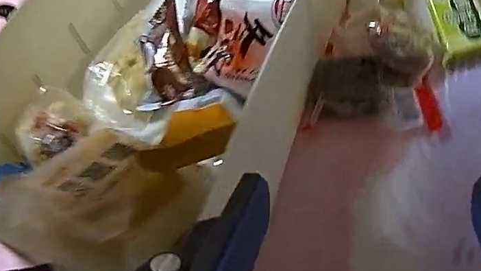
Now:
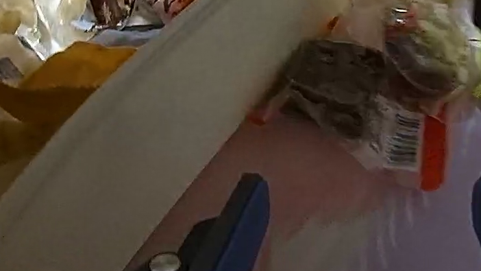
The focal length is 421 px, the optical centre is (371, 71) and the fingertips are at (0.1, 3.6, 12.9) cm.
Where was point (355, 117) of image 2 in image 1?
[371, 102]
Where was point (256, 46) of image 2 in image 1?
[296, 76]
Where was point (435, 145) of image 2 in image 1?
[428, 103]
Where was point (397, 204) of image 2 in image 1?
[418, 147]
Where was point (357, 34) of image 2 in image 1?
[353, 50]
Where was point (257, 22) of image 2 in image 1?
[295, 61]
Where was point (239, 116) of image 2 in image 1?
[294, 129]
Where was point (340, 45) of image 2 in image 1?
[343, 61]
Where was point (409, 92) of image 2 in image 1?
[399, 76]
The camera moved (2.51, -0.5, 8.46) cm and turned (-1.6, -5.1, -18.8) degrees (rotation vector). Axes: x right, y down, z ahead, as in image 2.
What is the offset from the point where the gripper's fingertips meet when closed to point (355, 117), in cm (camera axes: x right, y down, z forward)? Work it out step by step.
In image 1: (371, 102)
Lens distortion: small
Without the rotation = (371, 102) rotated by (1.6, 5.1, 18.8) degrees = (400, 95)
Disparity in x = 400 - 355 = 45 px
Pixels from centre = 400 - 371 = 29 px
Depth = (focal length * move right - pixels from centre * move ahead) / disparity = (421 * 2.51 - 29 * 8.46) / 45 = (1056.71 - 245.34) / 45 = 811.37 / 45 = 18.0 cm
Right of the camera = (x - centre x) * depth / focal length = (355 - 371) * 18.0 / 421 = -0.7 cm
Down from the camera = (y - centre y) * depth / focal length = (117 - 71) * 18.0 / 421 = 2.0 cm
From the fingertips = (right, down, depth) - fingertips = (-0.7, 2.0, 18.0) - (0.1, 3.6, 12.9) = (-0.8, -1.6, 5.1) cm
Between the fingers? no
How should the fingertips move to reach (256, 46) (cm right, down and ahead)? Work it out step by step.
In image 1: (296, 76)
Lens distortion: small
Without the rotation = (296, 76) rotated by (1.6, 5.1, 18.8) degrees = (338, 46)
Disparity in x = 338 - 256 = 82 px
Pixels from centre = 338 - 371 = -33 px
Depth = (focal length * move right - pixels from centre * move ahead) / disparity = (421 * 2.51 - (-33) * 8.46) / 82 = (1056.71 - (-279.18)) / 82 = 1335.89 / 82 = 16.3 cm
Right of the camera ≈ -4.6 cm
Down from the camera ≈ -1.0 cm
From the fingertips = (right, down, depth) - fingertips = (-4.6, -1.0, 16.3) - (0.1, 3.6, 12.9) = (-4.7, -4.6, 3.4) cm
Between the fingers? no
